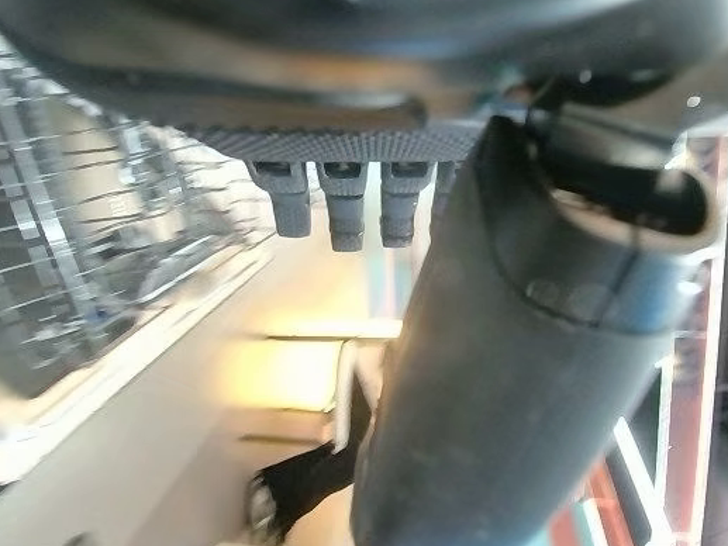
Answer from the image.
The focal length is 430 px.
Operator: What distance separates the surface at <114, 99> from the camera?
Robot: The camera sees the surface at <114, 99> at a depth of 2.4 inches.
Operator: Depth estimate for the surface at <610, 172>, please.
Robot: From the viewpoint of this photo, the surface at <610, 172> is 1.9 inches away.
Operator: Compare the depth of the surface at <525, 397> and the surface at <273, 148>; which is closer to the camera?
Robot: Of the surface at <525, 397> and the surface at <273, 148>, nearest the camera position is the surface at <525, 397>.
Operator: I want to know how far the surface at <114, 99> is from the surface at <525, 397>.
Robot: Between the surface at <114, 99> and the surface at <525, 397>, the distance is 2.7 inches.
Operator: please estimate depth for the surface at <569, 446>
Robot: In camera coordinates, the surface at <569, 446> has a depth of 2.3 inches.
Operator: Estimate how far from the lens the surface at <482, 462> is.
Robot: The estimated depth of the surface at <482, 462> from the camera is 2.4 inches.
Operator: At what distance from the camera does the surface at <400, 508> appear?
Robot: Relative to the camera, the surface at <400, 508> sits at a depth of 3.0 inches.
